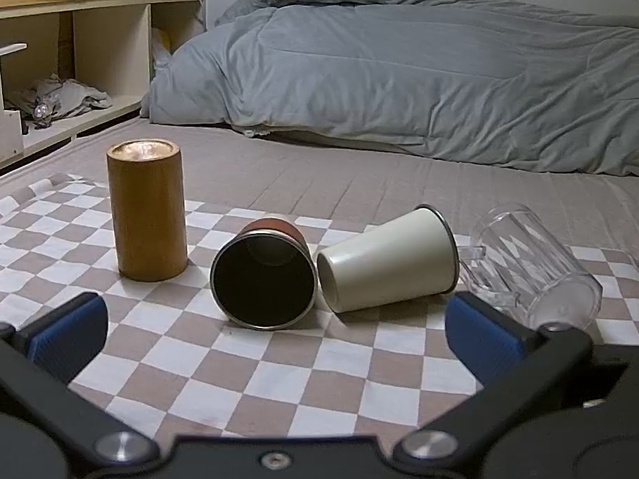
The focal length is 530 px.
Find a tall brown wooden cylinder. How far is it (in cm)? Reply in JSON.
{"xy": [146, 168], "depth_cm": 45.2}
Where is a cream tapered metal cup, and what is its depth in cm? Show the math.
Location: (403, 260)
Edges: (379, 226), (396, 301)
Apparent size = √((396 - 379)² + (301 - 226)²) = 77 px
Real size ≈ 6.6 cm
Depth = focal length · real size / apparent size = 530 · 6.6 / 77 = 45.4 cm
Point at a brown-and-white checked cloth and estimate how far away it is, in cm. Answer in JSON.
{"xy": [177, 368], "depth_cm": 36.3}
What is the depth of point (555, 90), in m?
1.078
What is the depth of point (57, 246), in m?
0.529
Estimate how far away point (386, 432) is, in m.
0.303
